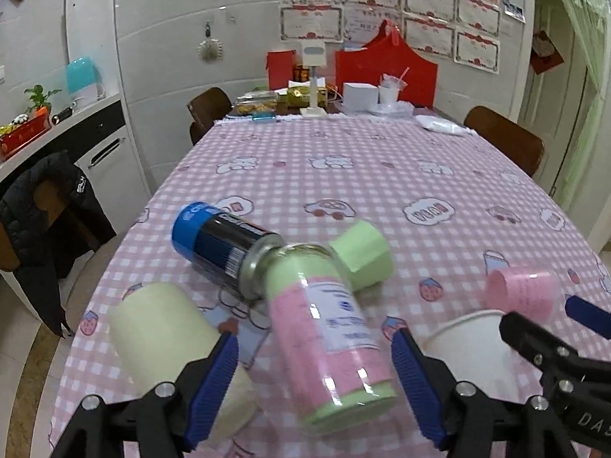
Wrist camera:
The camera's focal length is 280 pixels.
Input: Jaw opening for the blue-capped can seen at column 230, row 248 in mm?
Output: Approximately 57 mm.
